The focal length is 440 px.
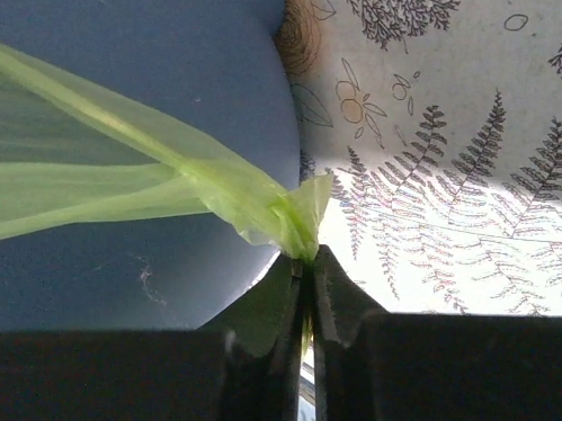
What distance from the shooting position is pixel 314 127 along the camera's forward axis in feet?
0.63

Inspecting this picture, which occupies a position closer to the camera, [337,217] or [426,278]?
[426,278]

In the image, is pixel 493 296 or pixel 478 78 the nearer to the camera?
pixel 478 78

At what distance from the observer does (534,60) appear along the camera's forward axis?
4.64 inches

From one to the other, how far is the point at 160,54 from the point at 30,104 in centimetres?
3.6

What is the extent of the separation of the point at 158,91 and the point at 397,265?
0.13 metres

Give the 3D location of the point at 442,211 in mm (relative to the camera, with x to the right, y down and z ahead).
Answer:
(62, 0, 165)

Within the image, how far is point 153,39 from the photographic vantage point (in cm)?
12.4

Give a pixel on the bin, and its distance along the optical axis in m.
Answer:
(114, 33), 0.117 m

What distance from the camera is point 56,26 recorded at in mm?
109

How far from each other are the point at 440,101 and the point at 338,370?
4.77 inches

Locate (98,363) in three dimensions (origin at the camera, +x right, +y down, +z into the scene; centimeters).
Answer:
(-1.4, 1.2, 3.4)

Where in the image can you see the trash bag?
[271,207]

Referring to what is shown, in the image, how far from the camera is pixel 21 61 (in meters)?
0.10

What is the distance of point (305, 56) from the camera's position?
176mm

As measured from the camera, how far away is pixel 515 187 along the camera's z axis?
5.47 inches

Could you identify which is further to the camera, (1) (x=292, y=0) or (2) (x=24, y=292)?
(1) (x=292, y=0)

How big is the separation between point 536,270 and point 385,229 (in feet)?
0.20

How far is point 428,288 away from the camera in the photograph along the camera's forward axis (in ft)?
0.62
